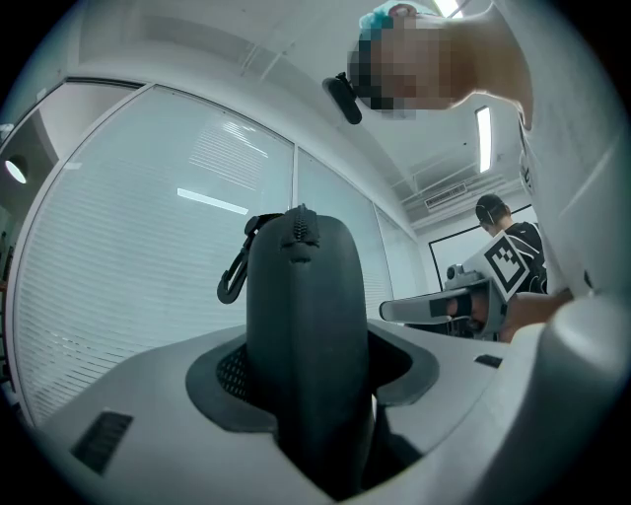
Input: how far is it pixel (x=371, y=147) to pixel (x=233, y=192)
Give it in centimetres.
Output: 229.0 cm.
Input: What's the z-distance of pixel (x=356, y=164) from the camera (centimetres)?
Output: 171.5 cm.
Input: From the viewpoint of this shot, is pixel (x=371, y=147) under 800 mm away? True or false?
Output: False.
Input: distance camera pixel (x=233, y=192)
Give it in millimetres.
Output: 562 mm.
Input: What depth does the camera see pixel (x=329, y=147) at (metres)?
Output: 1.355 m.
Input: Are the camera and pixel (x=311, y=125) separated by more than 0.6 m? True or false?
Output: True.
